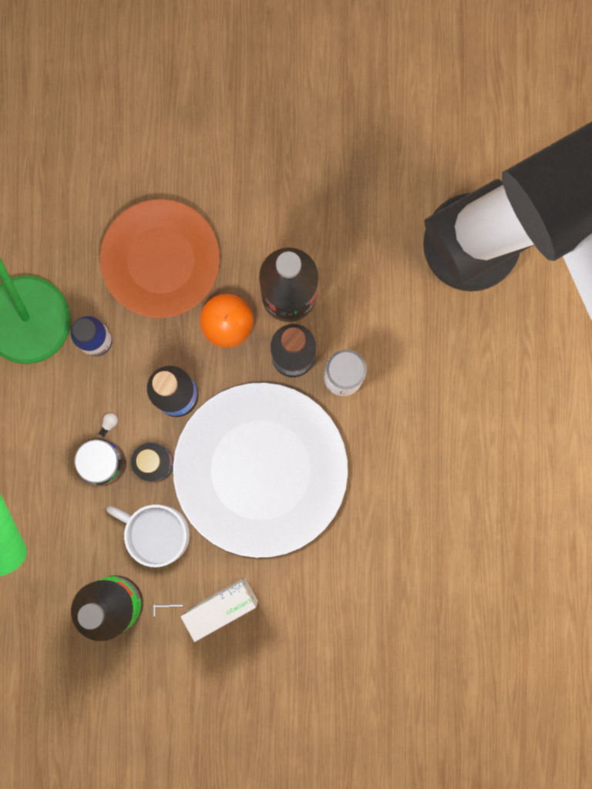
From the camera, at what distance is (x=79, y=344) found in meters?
2.272

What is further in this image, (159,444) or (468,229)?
(159,444)

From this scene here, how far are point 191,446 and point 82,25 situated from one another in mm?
613

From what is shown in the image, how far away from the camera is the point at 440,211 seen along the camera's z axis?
7.455 ft

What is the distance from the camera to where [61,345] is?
7.757 ft

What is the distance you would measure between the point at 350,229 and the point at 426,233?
109 millimetres

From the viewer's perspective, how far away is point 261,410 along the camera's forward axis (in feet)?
7.753

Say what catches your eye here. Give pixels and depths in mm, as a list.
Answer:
- bottle (293, 350): 2146 mm

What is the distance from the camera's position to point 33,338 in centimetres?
236.0

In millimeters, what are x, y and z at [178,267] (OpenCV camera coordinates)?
(-163, -176, 2381)

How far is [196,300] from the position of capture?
236.2cm

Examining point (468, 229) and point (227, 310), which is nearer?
point (468, 229)

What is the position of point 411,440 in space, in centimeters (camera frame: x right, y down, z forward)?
(15.9, 6.3, 237.0)

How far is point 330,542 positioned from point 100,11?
810mm

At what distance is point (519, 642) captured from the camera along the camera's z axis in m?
2.352

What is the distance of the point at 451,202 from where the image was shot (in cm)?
235.7

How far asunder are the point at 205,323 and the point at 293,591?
1.271ft
